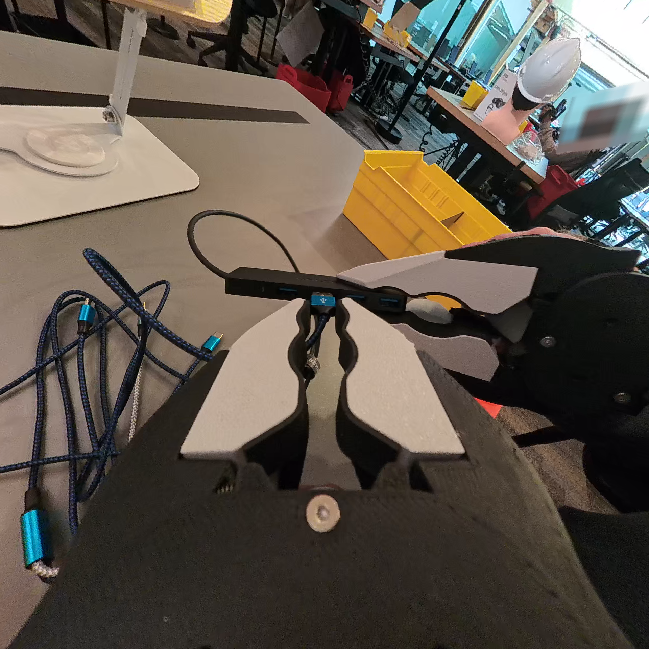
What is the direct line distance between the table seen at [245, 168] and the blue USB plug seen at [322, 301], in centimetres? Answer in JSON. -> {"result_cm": 39.1}
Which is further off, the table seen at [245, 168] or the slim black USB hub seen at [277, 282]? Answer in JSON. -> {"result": "table"}
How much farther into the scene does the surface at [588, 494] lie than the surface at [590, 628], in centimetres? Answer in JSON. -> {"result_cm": 136.0}
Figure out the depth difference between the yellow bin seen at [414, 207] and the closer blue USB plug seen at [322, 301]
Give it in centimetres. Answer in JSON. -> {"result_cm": 24.2}
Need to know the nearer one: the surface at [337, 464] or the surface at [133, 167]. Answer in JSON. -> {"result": "surface at [337, 464]"}
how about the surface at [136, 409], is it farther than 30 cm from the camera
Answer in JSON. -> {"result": false}
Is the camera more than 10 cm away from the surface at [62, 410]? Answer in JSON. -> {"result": true}
